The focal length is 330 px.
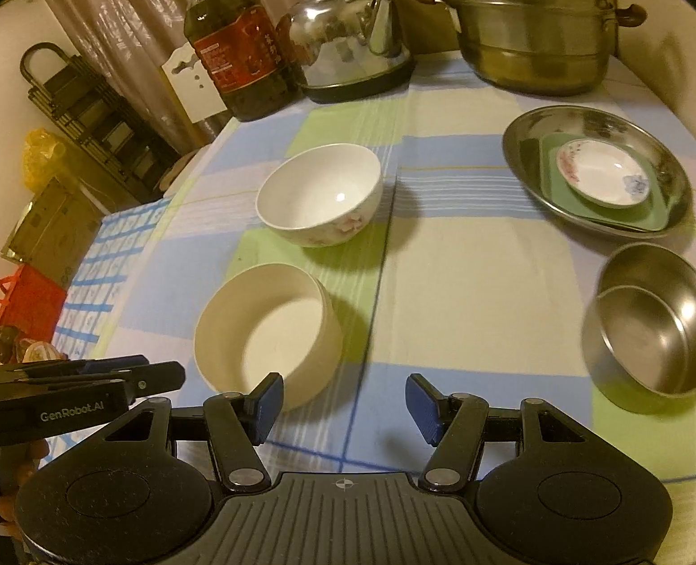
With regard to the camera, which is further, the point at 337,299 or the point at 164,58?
the point at 164,58

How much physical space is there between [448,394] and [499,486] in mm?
175

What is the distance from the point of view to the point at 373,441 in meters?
0.21

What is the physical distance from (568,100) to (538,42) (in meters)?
0.10

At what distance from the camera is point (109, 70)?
1419 millimetres

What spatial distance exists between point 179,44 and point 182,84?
332 millimetres

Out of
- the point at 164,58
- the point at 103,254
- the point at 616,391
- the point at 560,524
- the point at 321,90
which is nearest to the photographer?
the point at 560,524

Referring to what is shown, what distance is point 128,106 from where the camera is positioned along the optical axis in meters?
1.70

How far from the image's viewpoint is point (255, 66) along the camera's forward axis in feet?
1.67

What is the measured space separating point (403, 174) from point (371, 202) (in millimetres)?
107

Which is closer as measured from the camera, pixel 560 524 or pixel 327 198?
pixel 560 524

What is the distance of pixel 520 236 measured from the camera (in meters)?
0.27

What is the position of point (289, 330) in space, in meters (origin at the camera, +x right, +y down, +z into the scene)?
(-0.052, 0.042, 0.290)

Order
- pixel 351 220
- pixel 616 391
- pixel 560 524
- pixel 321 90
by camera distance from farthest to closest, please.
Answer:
1. pixel 321 90
2. pixel 351 220
3. pixel 616 391
4. pixel 560 524

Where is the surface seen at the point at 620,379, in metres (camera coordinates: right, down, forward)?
(0.165, 0.055, 0.145)

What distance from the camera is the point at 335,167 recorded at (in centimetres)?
33.8

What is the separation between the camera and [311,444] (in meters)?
0.23

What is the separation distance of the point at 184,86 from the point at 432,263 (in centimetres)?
159.7

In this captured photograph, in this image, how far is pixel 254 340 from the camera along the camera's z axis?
29.5 centimetres

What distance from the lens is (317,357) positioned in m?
0.23

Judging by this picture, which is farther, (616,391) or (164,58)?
(164,58)

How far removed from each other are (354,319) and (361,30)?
456 millimetres

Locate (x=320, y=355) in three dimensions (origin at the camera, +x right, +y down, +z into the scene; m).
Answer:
(-0.019, 0.050, 0.227)
